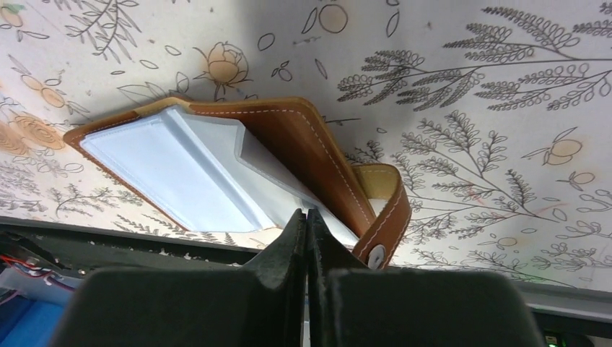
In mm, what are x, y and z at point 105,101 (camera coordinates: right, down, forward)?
(-100, -37, 152)

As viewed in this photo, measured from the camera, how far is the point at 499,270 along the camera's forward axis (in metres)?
0.192

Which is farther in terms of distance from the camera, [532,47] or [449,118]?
[449,118]

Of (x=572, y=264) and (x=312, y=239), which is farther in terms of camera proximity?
(x=572, y=264)

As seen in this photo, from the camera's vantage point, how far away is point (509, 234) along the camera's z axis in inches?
6.40

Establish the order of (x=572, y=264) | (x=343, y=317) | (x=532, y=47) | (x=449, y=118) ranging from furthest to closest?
1. (x=572, y=264)
2. (x=449, y=118)
3. (x=532, y=47)
4. (x=343, y=317)

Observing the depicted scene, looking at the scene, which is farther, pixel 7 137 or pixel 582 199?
pixel 7 137

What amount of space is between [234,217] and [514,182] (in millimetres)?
152

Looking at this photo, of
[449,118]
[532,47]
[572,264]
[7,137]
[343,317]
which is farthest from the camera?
[7,137]

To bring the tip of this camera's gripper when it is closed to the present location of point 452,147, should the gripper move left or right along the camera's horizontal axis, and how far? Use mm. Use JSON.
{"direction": "right", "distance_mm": 60}

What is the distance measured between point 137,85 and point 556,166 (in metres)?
0.181

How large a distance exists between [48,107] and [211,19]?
0.394 feet

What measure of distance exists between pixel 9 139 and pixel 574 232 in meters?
0.330

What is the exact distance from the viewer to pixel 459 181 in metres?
0.142

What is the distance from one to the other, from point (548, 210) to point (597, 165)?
3.1 centimetres

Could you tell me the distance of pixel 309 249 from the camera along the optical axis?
98 mm

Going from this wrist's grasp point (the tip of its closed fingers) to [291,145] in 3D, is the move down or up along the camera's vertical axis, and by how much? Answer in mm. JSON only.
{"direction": "up", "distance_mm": 32}

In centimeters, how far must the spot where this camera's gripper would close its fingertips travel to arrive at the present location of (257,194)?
3.4

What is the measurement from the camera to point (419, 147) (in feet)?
0.433

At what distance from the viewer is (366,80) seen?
0.373 feet

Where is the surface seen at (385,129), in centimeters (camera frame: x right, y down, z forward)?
(3.1, -2.0, 12.8)

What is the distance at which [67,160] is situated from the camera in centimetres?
20.3

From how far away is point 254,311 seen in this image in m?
0.035

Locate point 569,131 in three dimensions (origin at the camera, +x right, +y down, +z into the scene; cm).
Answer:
(9.4, -1.7, 11.1)

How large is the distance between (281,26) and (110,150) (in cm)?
11.8

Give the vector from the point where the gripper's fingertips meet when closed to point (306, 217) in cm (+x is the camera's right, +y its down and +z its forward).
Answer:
(0.0, -0.1, -1.5)

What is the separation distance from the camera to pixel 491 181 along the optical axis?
137 millimetres
